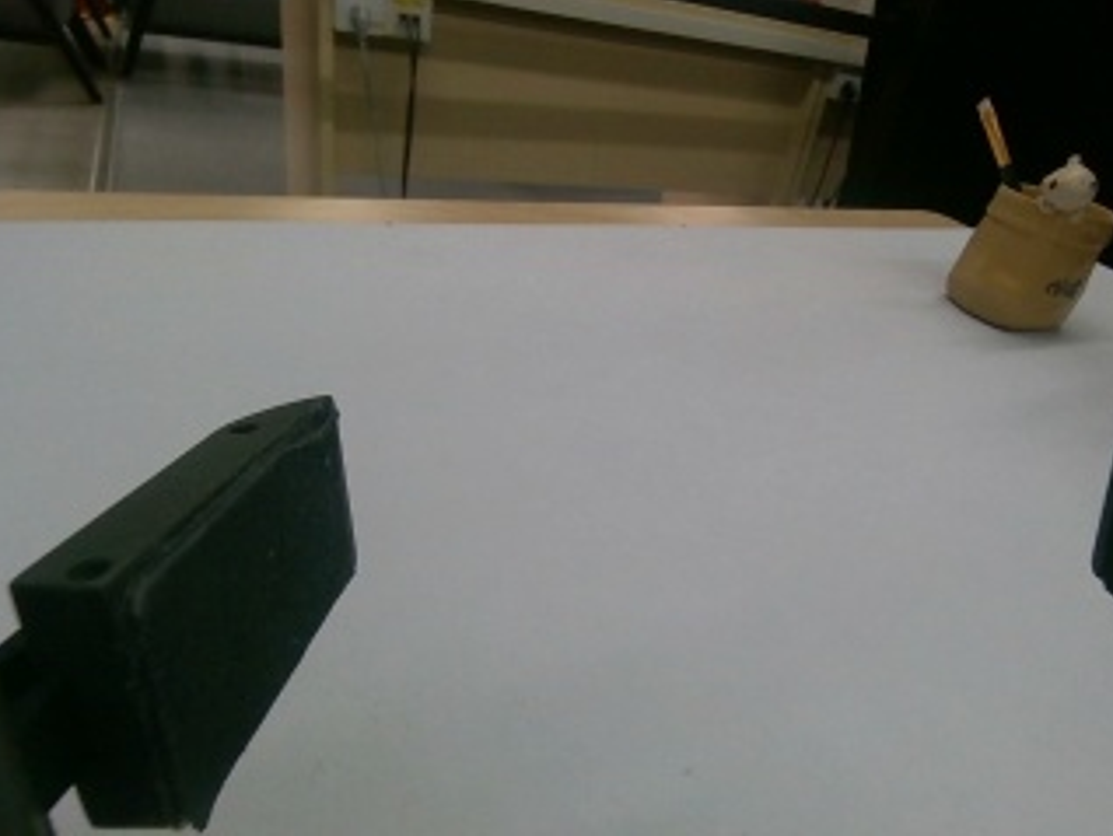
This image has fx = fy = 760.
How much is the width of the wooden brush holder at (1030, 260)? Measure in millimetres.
Looks like 73 millimetres.
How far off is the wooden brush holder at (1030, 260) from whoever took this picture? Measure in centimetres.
Depth: 45.2 centimetres.
